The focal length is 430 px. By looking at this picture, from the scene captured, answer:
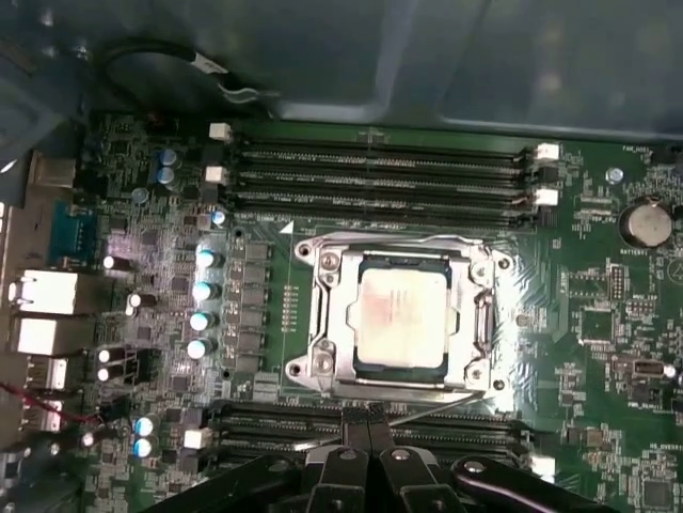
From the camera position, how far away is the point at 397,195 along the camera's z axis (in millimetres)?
201

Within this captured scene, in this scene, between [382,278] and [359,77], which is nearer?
[359,77]

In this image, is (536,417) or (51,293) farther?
(536,417)

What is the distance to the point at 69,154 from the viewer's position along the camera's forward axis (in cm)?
19.6

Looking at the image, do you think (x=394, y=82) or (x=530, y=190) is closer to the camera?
(x=394, y=82)

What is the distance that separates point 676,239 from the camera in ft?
0.656

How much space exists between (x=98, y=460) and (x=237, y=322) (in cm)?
9.0

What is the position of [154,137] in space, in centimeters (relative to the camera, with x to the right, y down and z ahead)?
(-9.1, -6.0, 20.6)

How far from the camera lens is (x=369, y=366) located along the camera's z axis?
19.2 cm

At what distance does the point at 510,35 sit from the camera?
0.440 ft

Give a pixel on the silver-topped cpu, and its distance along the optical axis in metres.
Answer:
(401, 310), 0.190 metres

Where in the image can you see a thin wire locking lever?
(438, 409)

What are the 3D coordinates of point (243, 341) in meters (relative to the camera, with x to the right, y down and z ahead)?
(-0.043, 0.036, 0.191)

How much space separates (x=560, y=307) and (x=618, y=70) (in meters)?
0.102

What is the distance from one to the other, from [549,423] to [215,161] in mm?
193

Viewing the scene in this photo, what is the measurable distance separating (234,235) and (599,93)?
16.5cm

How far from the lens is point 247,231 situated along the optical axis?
0.660 feet

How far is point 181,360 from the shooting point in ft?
0.645

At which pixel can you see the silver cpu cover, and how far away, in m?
[331,321], 0.192 m

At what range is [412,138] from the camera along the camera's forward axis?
0.668ft
